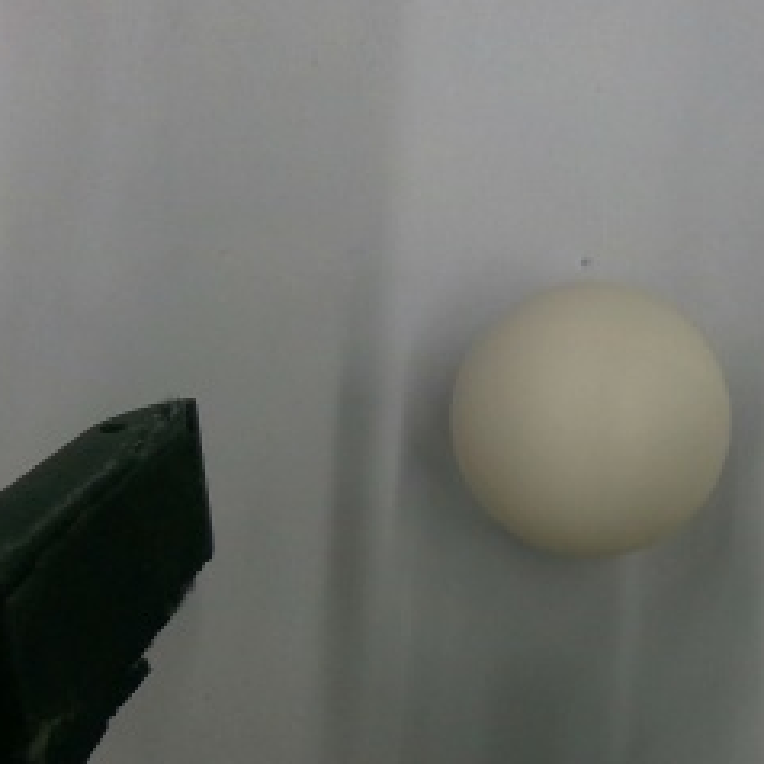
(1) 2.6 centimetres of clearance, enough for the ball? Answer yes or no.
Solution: no
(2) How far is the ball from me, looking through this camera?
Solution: Around 8.8 centimetres.
